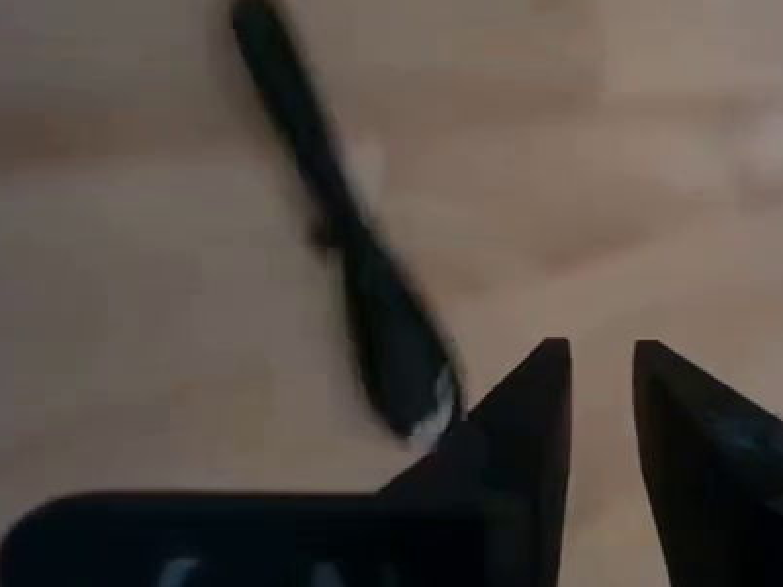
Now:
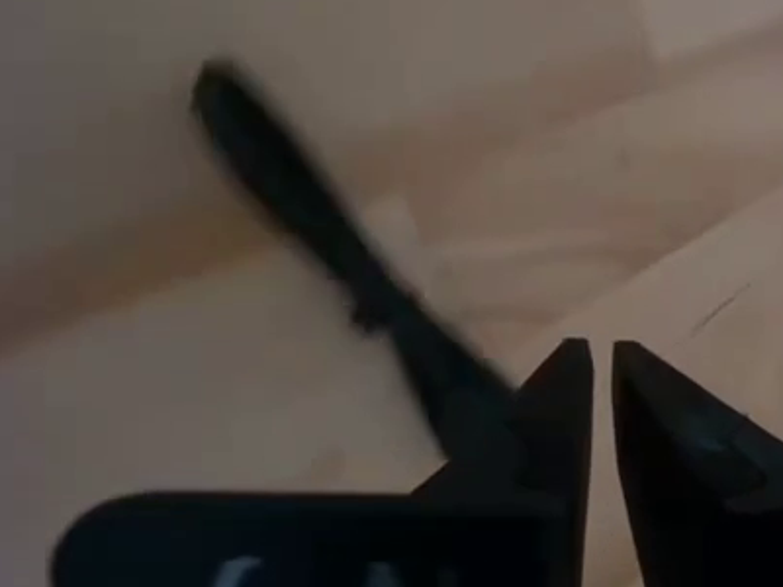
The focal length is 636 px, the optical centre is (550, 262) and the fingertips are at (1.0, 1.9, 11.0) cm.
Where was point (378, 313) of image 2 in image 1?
[337, 239]
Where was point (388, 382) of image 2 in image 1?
[329, 303]
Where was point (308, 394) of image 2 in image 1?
[254, 291]
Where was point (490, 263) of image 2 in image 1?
[440, 222]
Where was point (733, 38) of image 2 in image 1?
[665, 95]
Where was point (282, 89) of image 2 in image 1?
[303, 19]
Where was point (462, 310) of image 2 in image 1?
[409, 257]
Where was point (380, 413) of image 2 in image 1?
[314, 330]
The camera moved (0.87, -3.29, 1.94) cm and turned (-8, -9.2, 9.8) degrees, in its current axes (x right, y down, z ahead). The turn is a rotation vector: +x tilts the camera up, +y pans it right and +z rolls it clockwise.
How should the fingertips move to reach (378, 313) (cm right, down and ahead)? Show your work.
Same point in image 1: (337, 239)
Lens distortion: small
Without the rotation = (337, 239) rotated by (8, 9.2, -9.8) degrees = (435, 179)
Disparity in y = 179 - 313 = -134 px
Pixels from centre = 179 - 262 = -83 px
Depth = (focal length * move down - pixels from centre * move ahead) / disparity = (636 * (-3.29) - (-83) * 1.94) / (-134) = (-2092.44 - (-161.02)) / (-134) = -1931.42 / (-134) = 14.4 cm
Right of the camera = (x - centre x) * depth / focal length = (378 - 550) * 14.4 / 636 = -3.9 cm
Down from the camera = (y - centre y) * depth / focal length = (313 - 262) * 14.4 / 636 = 1.2 cm
Offset = (right, down, depth) - fingertips = (-3.9, 1.2, 14.4) - (1.0, 1.9, 11.0) = (-4.9, -0.7, 3.4) cm
Between the fingers? no
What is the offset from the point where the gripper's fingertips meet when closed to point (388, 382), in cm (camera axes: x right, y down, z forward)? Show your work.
Same point in image 1: (329, 303)
Lens distortion: small
Without the rotation = (329, 303) rotated by (8, 9.2, -9.8) degrees = (441, 241)
Disparity in y = 241 - 382 = -141 px
Pixels from centre = 241 - 262 = -21 px
Depth = (focal length * move down - pixels from centre * move ahead) / disparity = (636 * (-3.29) - (-21) * 1.94) / (-141) = (-2092.44 - (-40.74)) / (-141) = -2051.7 / (-141) = 14.6 cm
Right of the camera = (x - centre x) * depth / focal length = (388 - 550) * 14.6 / 636 = -3.7 cm
Down from the camera = (y - centre y) * depth / focal length = (382 - 262) * 14.6 / 636 = 2.8 cm
Offset = (right, down, depth) - fingertips = (-3.7, 2.8, 14.6) - (1.0, 1.9, 11.0) = (-4.7, 0.9, 3.6) cm
Between the fingers? no
